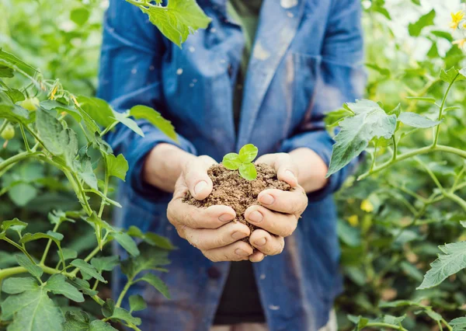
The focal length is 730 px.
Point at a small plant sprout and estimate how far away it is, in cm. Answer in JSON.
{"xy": [242, 162], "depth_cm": 65.9}
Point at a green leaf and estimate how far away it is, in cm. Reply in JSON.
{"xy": [359, 132], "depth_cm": 58.3}
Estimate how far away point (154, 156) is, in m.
0.817
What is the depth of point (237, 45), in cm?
87.9
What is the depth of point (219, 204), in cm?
65.4
